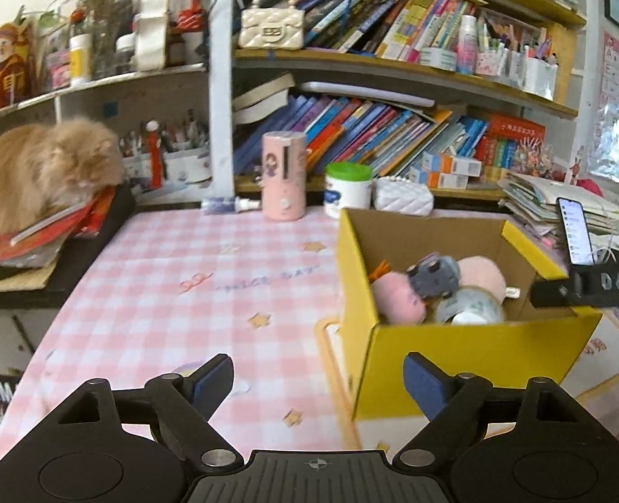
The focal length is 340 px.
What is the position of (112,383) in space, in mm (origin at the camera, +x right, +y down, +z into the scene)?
(-210, 135, 296)

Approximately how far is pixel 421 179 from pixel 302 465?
79.6 cm

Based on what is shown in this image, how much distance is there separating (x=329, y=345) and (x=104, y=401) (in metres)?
0.31

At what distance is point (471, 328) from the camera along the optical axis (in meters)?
0.22

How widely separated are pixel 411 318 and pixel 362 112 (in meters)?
0.55

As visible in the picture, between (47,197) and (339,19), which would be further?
(339,19)

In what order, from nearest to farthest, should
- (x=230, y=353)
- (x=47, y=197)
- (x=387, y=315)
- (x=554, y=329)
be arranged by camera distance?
1. (x=554, y=329)
2. (x=230, y=353)
3. (x=387, y=315)
4. (x=47, y=197)

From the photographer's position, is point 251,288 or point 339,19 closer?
point 251,288

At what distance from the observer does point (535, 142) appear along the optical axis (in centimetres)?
80.0

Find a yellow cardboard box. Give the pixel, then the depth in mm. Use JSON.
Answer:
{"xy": [477, 363], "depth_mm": 246}

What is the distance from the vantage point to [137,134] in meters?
0.83

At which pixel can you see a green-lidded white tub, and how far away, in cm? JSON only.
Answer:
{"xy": [348, 191], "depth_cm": 63.4}

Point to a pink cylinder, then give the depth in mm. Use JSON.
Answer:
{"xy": [283, 177], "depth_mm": 613}

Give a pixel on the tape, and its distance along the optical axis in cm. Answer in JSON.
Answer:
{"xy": [473, 309], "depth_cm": 34.1}

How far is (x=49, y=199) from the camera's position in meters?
0.51

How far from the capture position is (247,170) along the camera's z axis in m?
0.76

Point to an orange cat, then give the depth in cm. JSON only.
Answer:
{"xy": [41, 173], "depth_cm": 48.1}

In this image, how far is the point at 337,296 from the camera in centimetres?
45.0

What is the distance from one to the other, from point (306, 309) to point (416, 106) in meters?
0.60

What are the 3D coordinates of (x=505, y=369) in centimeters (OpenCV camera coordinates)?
(17.5, 10.3, 25.3)

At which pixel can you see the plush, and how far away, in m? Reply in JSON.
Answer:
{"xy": [398, 302], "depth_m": 0.378}

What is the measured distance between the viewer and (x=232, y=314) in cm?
40.8

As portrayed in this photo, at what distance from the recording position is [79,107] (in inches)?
26.89
